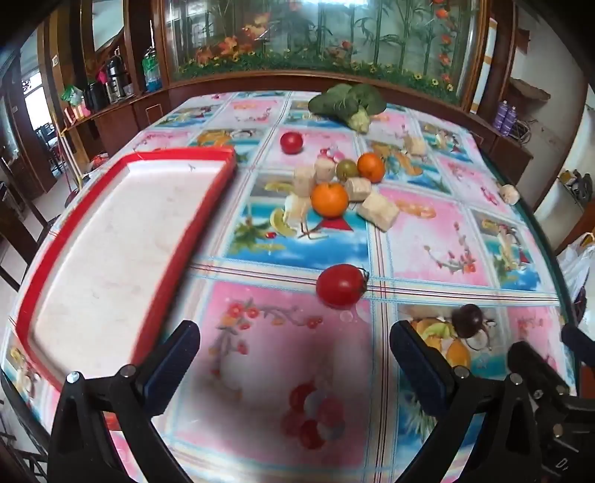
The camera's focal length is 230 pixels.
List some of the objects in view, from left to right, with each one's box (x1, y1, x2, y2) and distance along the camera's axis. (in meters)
red tomato: [280, 132, 303, 155]; 0.270 m
red tomato: [289, 382, 316, 413]; 0.122 m
beige cube: [293, 166, 316, 198]; 0.214 m
red tomato: [299, 419, 325, 450]; 0.105 m
green leafy vegetable: [308, 84, 386, 133]; 0.317 m
orange fruit: [311, 183, 349, 218]; 0.196 m
beige cube: [315, 158, 336, 183]; 0.239 m
red tomato: [316, 264, 369, 309]; 0.145 m
green round fruit: [336, 159, 360, 182]; 0.235 m
beige cube: [345, 177, 372, 202]; 0.210 m
beige cube: [356, 192, 400, 232]; 0.194 m
orange fruit: [357, 152, 385, 183]; 0.230 m
beige cube: [404, 134, 427, 156]; 0.301 m
dark purple fruit: [451, 304, 484, 338]; 0.133 m

